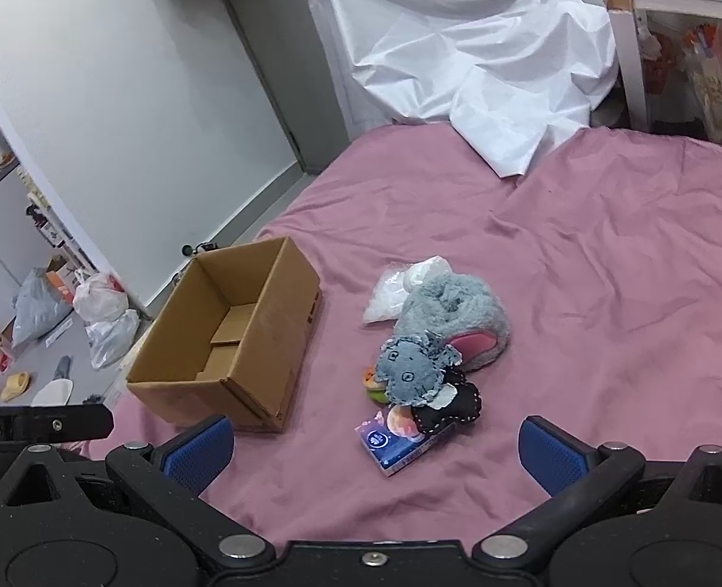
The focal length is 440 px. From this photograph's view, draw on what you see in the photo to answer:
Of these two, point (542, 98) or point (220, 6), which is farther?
point (220, 6)

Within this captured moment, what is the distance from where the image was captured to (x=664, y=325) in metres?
0.331

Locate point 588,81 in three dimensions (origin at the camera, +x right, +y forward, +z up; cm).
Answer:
(40.5, 66.4, 38.7)

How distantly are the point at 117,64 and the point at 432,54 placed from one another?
1.105 metres

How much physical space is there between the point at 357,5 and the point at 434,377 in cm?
83.3

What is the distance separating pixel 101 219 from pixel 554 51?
142.2cm

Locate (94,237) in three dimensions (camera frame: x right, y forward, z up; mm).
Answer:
(-915, 1333, 201)

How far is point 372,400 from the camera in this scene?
0.419 m

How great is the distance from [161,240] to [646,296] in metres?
1.565

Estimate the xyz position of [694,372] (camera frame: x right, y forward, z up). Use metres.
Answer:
(0.285, 0.299, -0.065)

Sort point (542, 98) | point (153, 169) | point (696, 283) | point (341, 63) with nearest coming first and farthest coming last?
point (696, 283)
point (542, 98)
point (341, 63)
point (153, 169)

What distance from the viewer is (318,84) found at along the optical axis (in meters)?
1.574

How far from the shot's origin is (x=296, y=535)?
33.5cm

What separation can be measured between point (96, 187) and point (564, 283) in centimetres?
145.6

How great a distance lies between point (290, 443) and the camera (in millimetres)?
422

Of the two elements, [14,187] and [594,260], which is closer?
[594,260]

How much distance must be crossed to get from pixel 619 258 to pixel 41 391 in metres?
2.012

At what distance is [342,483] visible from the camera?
36.5cm

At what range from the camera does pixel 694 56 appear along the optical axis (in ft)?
2.146

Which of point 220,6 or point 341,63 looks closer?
point 341,63

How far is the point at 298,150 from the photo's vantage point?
193.4cm

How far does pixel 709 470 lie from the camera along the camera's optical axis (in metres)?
0.065

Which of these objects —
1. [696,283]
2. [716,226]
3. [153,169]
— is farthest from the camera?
[153,169]
